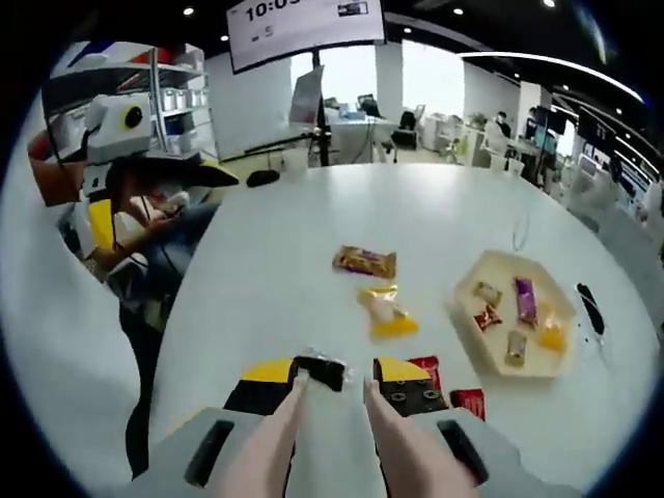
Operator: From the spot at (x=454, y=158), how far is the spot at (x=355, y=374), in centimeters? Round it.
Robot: Looks like 443 cm.
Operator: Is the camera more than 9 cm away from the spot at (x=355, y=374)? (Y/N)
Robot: Y
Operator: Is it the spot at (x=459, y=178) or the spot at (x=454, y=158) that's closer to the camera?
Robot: The spot at (x=459, y=178) is the nearer one.
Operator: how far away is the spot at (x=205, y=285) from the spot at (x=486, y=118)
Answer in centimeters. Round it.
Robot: Somewhere around 433 cm.
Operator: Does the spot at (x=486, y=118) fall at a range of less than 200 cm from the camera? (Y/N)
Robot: N
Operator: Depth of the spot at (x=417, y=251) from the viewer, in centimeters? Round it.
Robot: That's 32 cm.
